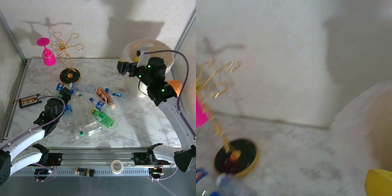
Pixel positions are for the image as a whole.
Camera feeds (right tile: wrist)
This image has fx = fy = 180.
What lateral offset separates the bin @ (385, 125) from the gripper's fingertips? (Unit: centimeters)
Right by 16.2 centimeters.

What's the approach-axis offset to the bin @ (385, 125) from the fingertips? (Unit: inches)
6.5 inches.

